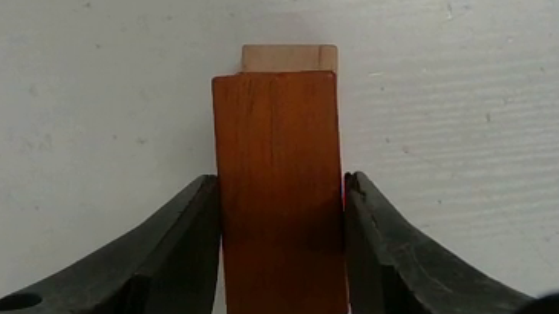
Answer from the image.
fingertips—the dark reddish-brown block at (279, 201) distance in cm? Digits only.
0.7
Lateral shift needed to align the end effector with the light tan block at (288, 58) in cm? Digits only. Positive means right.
0.1
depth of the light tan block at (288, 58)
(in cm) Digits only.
18.1
